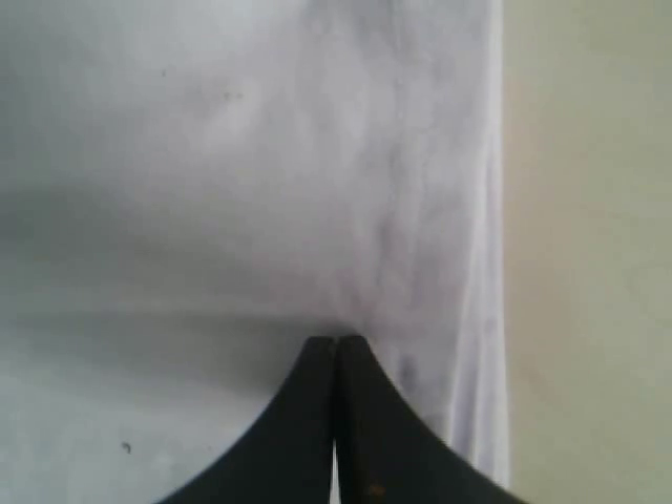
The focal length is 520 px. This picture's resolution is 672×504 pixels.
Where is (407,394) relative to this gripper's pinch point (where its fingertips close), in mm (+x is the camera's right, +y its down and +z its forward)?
(18, 6, 2)

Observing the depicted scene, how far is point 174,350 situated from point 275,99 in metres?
0.062

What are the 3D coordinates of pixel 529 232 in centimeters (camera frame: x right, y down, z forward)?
(4.4, 0.0, 11.8)

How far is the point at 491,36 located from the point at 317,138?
0.043 m

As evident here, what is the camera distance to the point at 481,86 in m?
0.114

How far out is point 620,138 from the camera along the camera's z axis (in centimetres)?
11.1

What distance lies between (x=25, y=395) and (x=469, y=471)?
107 millimetres

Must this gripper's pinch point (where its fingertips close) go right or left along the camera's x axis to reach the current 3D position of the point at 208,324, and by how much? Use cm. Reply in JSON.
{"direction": "left", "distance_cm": 2.8}

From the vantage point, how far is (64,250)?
0.389 feet

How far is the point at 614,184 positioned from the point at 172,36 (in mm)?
102

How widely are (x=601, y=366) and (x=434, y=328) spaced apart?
3.8cm

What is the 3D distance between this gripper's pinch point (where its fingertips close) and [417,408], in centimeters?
2.3

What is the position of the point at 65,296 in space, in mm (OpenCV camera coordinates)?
(-62, 15, 120)

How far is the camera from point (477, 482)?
0.065 m

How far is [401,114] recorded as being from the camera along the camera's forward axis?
115 millimetres

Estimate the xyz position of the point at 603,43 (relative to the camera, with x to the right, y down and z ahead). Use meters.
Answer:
(0.055, -0.039, 0.108)

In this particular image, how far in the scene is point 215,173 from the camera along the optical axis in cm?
11.6

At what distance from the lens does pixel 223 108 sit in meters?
0.116

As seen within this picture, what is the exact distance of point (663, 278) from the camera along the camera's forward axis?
0.112 metres

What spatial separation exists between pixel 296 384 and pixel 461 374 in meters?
0.046

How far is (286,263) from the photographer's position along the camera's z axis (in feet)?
0.386
